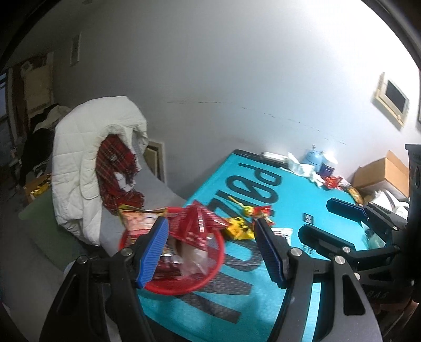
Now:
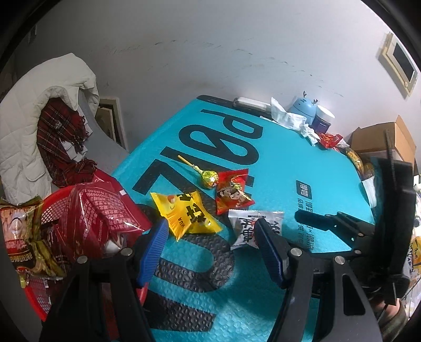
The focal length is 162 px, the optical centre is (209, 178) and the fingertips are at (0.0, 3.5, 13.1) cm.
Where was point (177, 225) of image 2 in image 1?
[234, 232]
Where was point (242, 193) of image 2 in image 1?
[267, 219]
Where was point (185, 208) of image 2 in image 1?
[238, 224]
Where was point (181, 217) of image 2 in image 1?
[235, 229]
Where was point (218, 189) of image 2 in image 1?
[253, 216]
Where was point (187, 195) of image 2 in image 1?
[237, 218]
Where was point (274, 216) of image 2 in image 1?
[286, 231]
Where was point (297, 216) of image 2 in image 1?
[301, 233]
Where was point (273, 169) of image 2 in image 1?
[288, 205]
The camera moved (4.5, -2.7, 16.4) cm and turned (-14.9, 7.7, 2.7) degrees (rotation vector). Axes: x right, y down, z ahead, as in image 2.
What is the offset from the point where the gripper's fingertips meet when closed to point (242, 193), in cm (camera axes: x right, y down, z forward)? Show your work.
In image 1: (267, 219)
Lens distortion: too large to triangulate
Depth ≈ 21.6 cm
Right of the camera = (x − centre x) × depth / focal length = (242 − 209) × 21.6 / 162 = 4.4 cm
Down from the camera = (y − centre y) × depth / focal length = (193 − 178) × 21.6 / 162 = 2.0 cm
From the fingertips = (right, down, depth) − fingertips = (4.4, 2.0, 21.6) − (0.0, 3.5, 13.1) = (4.4, -1.5, 8.5) cm
Between the fingers? no
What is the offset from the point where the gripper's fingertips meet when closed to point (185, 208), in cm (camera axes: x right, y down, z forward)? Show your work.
In image 1: (238, 224)
Lens distortion: too large to triangulate
Depth ≈ 18.2 cm
Right of the camera ≈ -2.8 cm
Down from the camera ≈ 3.5 cm
From the fingertips = (right, down, depth) − fingertips = (-2.8, 3.5, 18.2) − (0.0, 3.5, 13.1) = (-2.8, 0.0, 5.1) cm
Between the fingers? no
